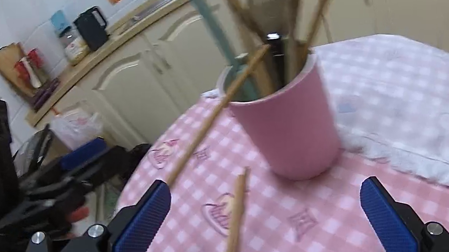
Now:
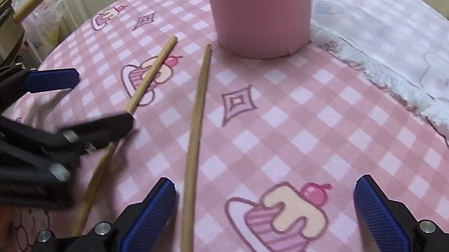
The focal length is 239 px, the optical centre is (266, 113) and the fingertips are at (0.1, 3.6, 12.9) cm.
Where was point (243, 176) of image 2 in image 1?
out of view
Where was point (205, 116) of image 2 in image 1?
[282, 238]
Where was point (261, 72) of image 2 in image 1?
[312, 192]
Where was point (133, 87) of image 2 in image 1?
[219, 223]
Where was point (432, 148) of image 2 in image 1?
out of view
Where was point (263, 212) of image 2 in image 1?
out of view
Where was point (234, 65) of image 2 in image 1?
[290, 190]
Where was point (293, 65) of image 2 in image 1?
[335, 177]
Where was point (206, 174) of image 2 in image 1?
out of view
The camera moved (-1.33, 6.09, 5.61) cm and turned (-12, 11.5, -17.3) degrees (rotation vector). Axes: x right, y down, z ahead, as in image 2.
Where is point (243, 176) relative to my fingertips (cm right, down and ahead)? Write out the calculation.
Same point in image 1: out of view, so can't triangulate
Depth by eye ≈ 12.5 cm
Right of the camera = (x − centre x) × depth / focal length = (243 − 266) × 12.5 / 239 = -1.2 cm
Down from the camera = (y − centre y) × depth / focal length = (176 − 113) × 12.5 / 239 = 3.3 cm
Offset = (right, down, depth) − fingertips = (-1.2, 3.3, 12.5) − (0.1, 3.6, 12.9) = (-1.3, -0.3, -0.4) cm
Between the fingers? yes
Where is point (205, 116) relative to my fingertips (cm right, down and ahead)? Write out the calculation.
Same point in image 1: (282, 238)
Lens distortion: too large to triangulate
Depth by eye ≈ 14.8 cm
Right of the camera = (x − centre x) × depth / focal length = (205 − 266) × 14.8 / 239 = -3.8 cm
Down from the camera = (y − centre y) × depth / focal length = (116 − 113) × 14.8 / 239 = 0.2 cm
Offset = (right, down, depth) − fingertips = (-3.8, 0.2, 14.8) − (0.1, 3.6, 12.9) = (-3.9, -3.4, 1.9) cm
Between the fingers? no
